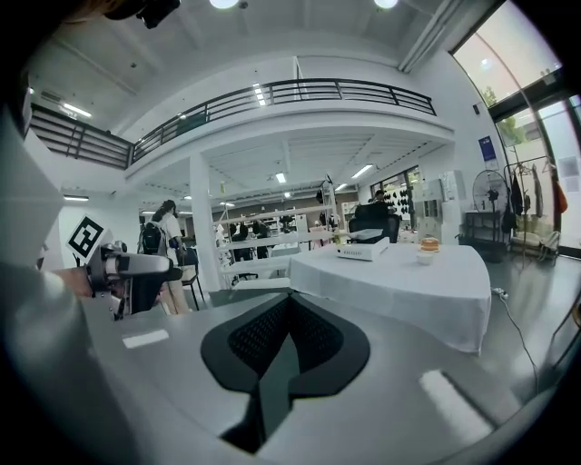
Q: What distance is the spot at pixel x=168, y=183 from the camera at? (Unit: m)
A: approximately 3.079 metres
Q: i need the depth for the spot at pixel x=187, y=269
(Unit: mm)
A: approximately 1558 millimetres
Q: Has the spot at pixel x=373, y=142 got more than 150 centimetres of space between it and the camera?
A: yep
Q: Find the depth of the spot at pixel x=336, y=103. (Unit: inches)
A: approximately 64.4 inches
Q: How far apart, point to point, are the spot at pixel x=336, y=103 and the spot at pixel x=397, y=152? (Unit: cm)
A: approximately 280.8 centimetres
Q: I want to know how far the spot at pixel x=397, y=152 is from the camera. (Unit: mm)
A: approximately 3111 millimetres
